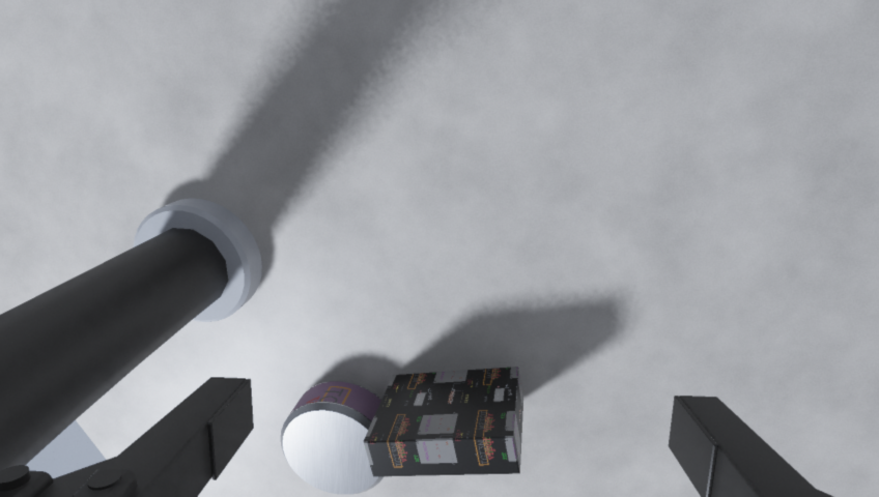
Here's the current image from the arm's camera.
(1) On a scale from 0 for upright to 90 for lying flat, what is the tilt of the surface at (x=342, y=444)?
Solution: About 90°.
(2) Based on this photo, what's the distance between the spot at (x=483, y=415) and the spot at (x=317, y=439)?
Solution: About 13.5 centimeters.
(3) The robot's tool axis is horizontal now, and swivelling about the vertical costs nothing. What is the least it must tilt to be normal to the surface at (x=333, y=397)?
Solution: About 0°.
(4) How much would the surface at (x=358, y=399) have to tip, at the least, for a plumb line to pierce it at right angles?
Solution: About 90°.
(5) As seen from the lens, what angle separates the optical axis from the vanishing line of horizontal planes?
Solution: About 67°.
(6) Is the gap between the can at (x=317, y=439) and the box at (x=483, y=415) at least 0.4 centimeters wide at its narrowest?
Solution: Yep.
